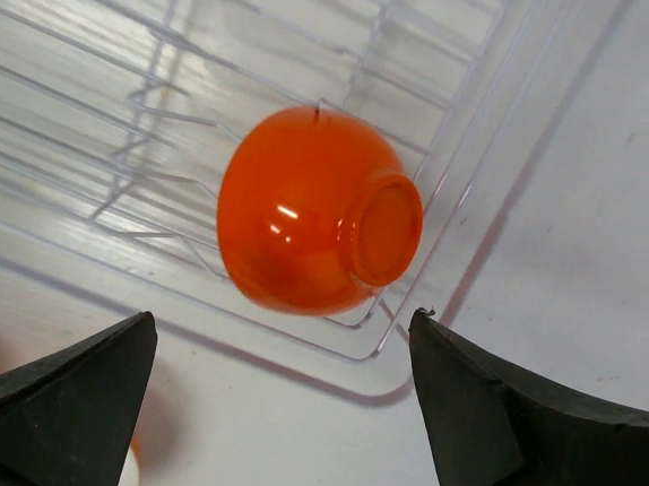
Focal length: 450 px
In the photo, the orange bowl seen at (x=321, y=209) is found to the right of the gripper.
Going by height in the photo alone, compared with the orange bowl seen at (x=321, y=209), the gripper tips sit lower.
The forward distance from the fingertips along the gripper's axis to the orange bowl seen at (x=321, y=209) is 6 centimeters.
